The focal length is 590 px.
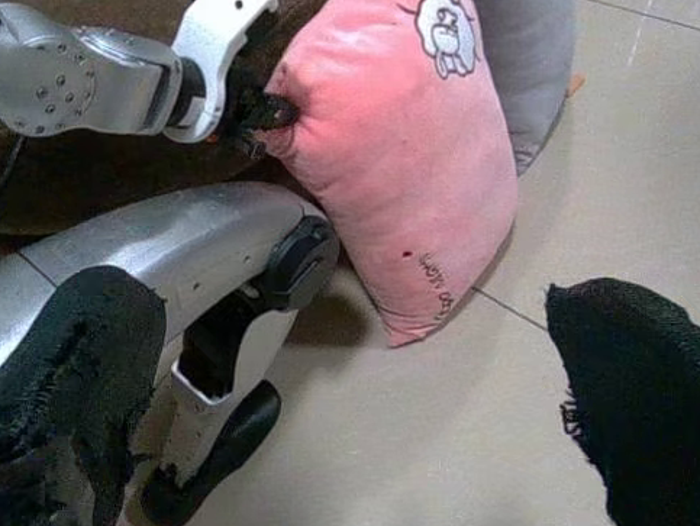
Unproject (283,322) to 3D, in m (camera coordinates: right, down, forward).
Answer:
(-0.065, 0.057, 0.569)

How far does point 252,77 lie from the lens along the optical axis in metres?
0.426

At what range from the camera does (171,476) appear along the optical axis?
0.650 metres

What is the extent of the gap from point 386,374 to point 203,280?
35.7 centimetres

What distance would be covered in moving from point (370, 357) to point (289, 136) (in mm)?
321

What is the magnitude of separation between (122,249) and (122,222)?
0.027 meters

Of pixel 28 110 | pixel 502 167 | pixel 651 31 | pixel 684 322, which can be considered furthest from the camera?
pixel 651 31

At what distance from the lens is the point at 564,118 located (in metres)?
0.844

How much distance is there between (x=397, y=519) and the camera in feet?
2.071

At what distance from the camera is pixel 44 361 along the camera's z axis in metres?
0.069

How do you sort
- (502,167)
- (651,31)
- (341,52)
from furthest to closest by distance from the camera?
(651,31) → (502,167) → (341,52)

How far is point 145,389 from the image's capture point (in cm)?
9.1

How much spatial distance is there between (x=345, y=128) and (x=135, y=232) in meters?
0.203

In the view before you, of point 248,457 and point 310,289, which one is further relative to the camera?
point 248,457

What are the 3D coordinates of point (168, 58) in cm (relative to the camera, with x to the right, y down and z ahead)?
(-11.1, -12.5, 35.0)

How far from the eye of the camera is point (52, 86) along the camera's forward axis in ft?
0.951

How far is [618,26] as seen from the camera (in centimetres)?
92.4

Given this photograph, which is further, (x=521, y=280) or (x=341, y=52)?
(x=521, y=280)

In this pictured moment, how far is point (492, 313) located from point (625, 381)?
0.653 meters

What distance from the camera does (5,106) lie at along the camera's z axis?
0.277m

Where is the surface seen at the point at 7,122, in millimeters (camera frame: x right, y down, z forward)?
(-175, -72, 287)

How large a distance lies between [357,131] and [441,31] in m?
0.119

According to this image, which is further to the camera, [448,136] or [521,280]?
[521,280]
